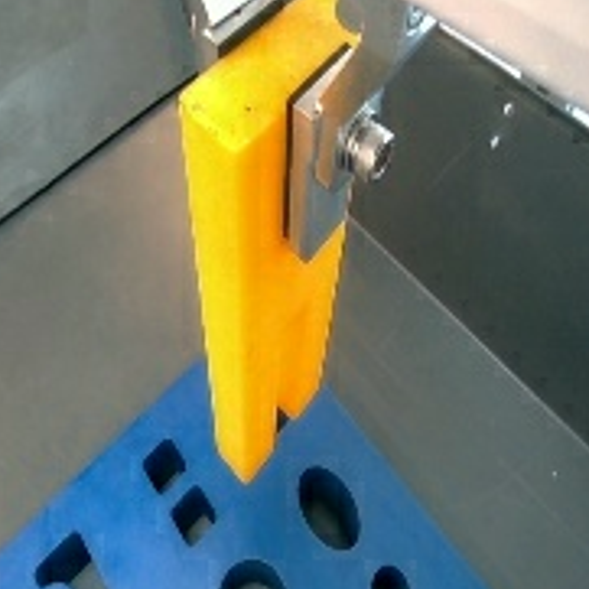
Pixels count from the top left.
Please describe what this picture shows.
A yellow bar-shaped piece is held between metal gripper jaws above a blue board with holes of different shapes, with grey panels around it.
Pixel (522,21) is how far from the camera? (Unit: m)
0.069
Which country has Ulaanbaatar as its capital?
Mongolia
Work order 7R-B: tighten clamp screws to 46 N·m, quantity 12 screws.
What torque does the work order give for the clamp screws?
46 N·m
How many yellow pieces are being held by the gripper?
There is one yellow piece.
